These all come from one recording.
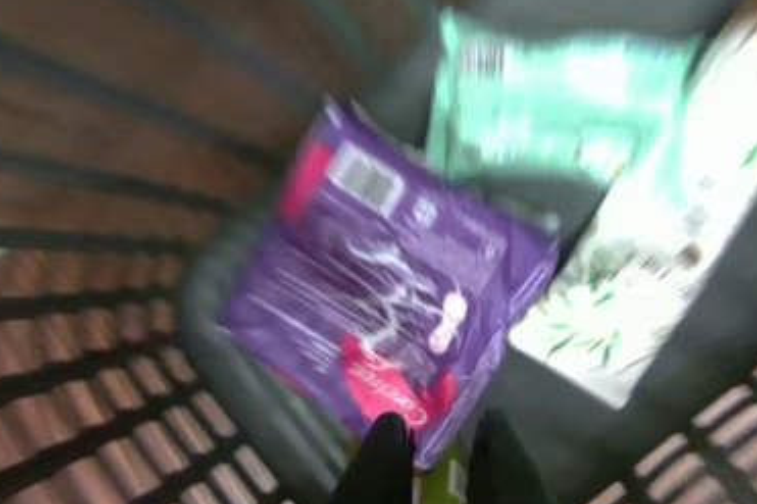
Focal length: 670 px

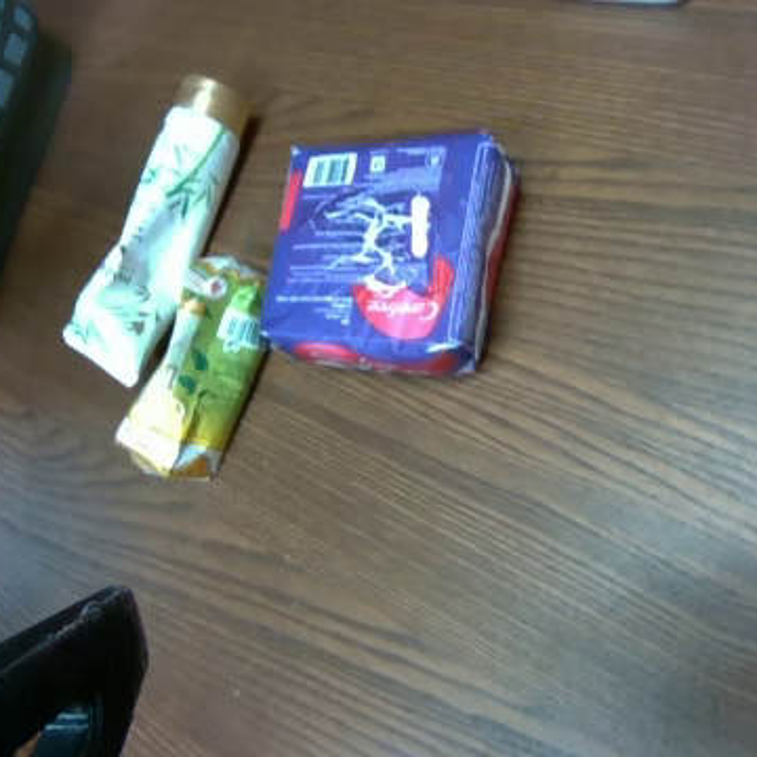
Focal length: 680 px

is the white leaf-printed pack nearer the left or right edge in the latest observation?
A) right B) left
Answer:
B) left
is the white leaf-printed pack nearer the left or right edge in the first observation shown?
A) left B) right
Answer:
B) right
